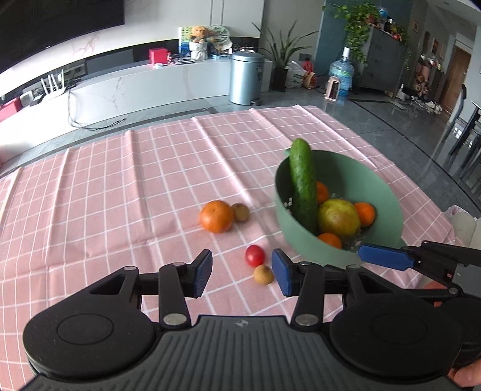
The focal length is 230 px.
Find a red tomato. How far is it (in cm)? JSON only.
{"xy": [255, 255], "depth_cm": 27.0}
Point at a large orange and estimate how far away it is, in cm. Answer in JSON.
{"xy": [216, 217], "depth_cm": 29.0}
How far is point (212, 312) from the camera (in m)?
0.235
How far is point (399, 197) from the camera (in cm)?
40.5
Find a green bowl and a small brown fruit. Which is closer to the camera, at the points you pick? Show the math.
Green bowl: at (382, 195), depth ≈ 30.7 cm
Small brown fruit: at (263, 274), depth ≈ 25.4 cm
Depths: 25.4 < 30.7
Closer: small brown fruit
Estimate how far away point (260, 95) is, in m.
1.624
